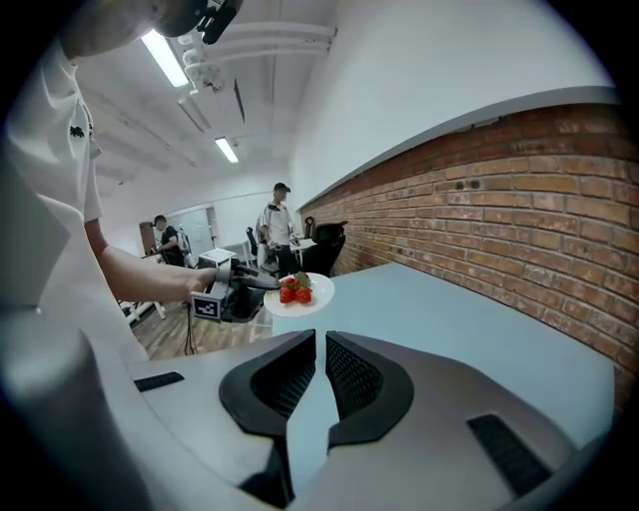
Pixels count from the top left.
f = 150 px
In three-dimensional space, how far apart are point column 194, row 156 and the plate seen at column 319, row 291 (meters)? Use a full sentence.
From point column 194, row 156 to the plate seen at column 319, row 291 it is 4.922 m.
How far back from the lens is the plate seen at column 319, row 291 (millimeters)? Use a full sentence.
The estimated depth of the plate seen at column 319, row 291 from the camera is 312 mm.
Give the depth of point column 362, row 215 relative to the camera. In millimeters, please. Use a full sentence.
From the lens, point column 362, row 215 is about 1255 mm away.
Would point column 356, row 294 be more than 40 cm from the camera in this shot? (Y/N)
Y
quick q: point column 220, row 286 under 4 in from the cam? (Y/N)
N
